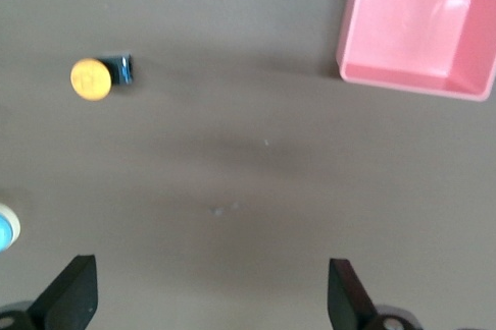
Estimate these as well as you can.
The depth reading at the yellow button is 0.379 metres.
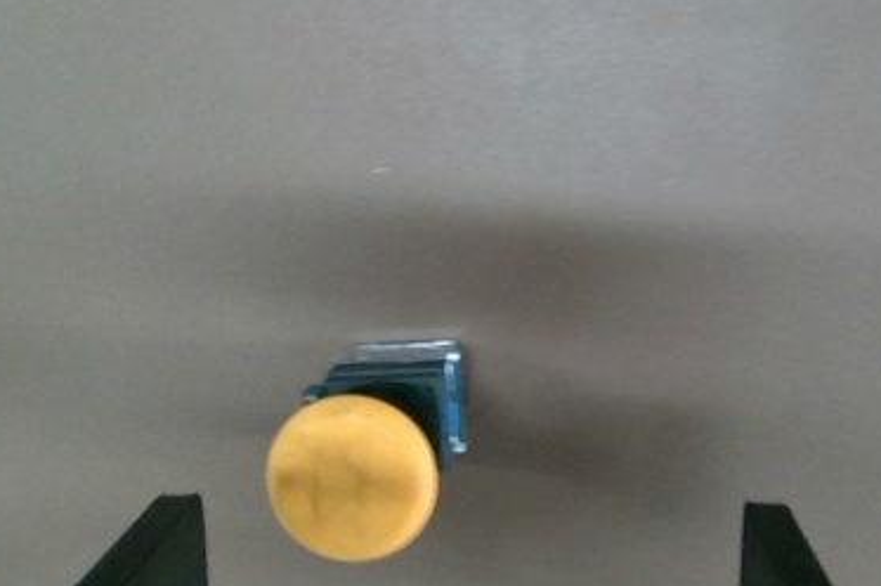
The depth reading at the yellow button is 0.207 metres.
